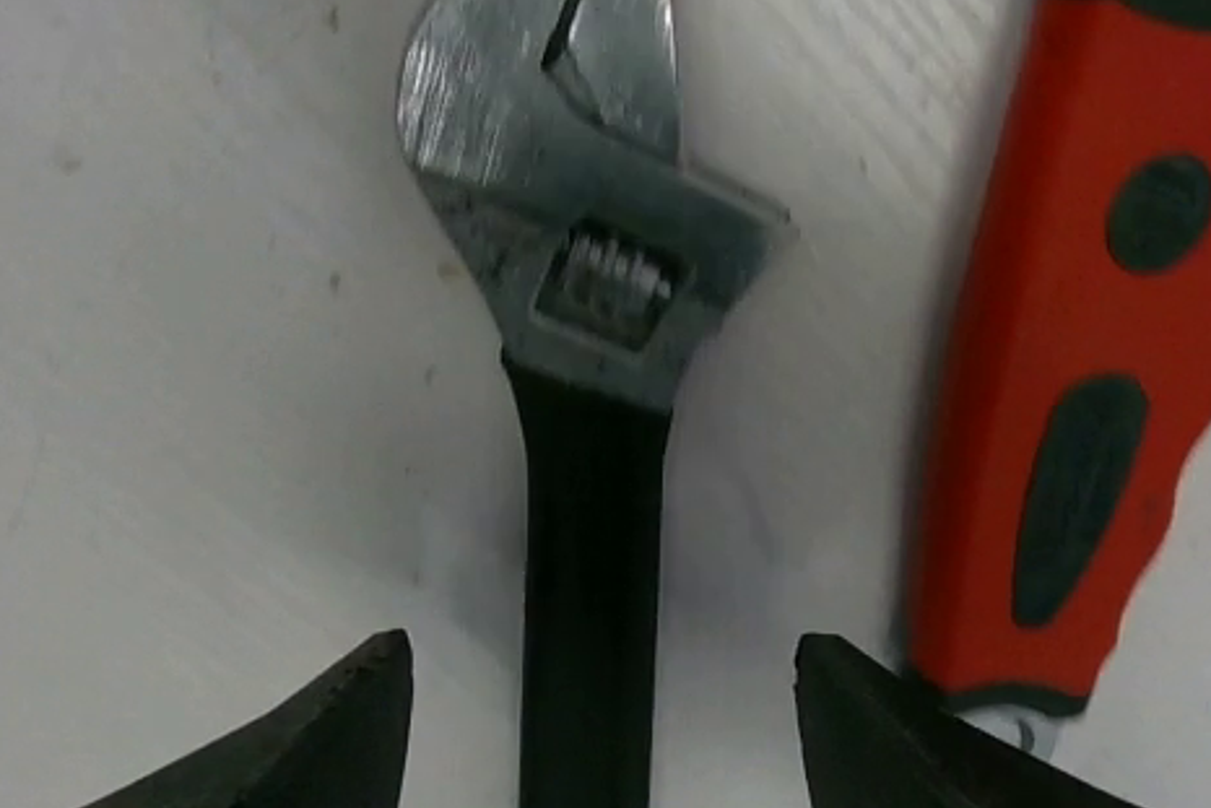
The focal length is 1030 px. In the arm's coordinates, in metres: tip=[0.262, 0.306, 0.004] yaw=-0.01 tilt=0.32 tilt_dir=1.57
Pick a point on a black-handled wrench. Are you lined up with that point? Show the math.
Black-handled wrench: pixel (588, 518)
Going straight down, the gripper lands at: (599, 623)
Gap right in the picture ≈ -0.002 m
Gap up in the picture ≈ 0.019 m
Picture right, in the arm's axes = (cos(yaw), sin(yaw)) = (cos(-0.01), sin(-0.01)) = (1.000, -0.010)
Picture up, in the arm's axes = (-sin(yaw), cos(yaw)) = (0.010, 1.000)
Move = gap right · picture right + gap up · picture up = -0.002 · (1.000, -0.010) + 0.019 · (0.010, 1.000) = (-0.002, 0.019) m
Target = tip + move = (0.262, 0.306) + (-0.002, 0.019) = (0.260, 0.325) m
Distance to move = √((-0.002)² + 0.019²) = 0.019 m
Lined up (within 0.02 m)? 0.019 < 0.02, so yes
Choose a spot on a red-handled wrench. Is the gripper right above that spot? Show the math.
Red-handled wrench: pixel (1082, 359)
Going straight down, the gripper lands at: (599, 623)
Gap right in the picture ≈ 0.060 m
Gap up in the picture ≈ 0.047 m
Picture right, in the arm's axes = (cos(yaw), sin(yaw)) = (cos(-0.01), sin(-0.01)) = (1.000, -0.010)
Picture up, in the arm's axes = (-sin(yaw), cos(yaw)) = (0.010, 1.000)
Move = gap right · picture right + gap up · picture up = 0.060 · (1.000, -0.010) + 0.047 · (0.010, 1.000) = (0.060, 0.046) m
Target = tip + move = (0.262, 0.306) + (0.060, 0.046) = (0.322, 0.352) m
Distance to move = √(0.060² + 0.046²) = 0.076 m
Lined up (within 0.02 m)? 0.076 ≥ 0.02, so no
